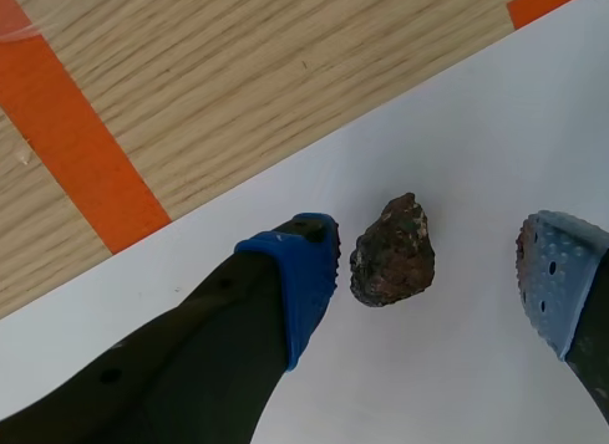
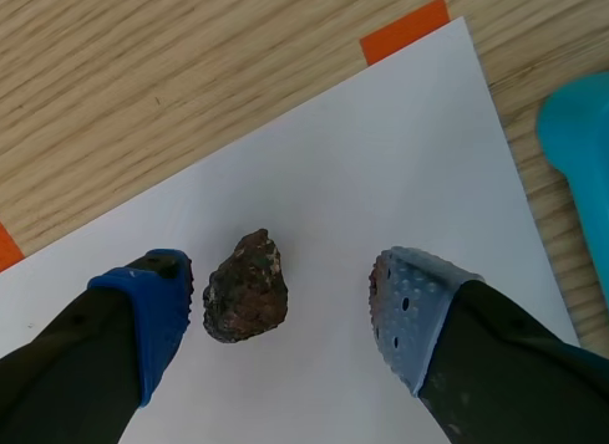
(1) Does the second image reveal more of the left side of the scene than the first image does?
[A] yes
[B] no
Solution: B
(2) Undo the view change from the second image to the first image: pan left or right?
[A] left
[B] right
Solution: B
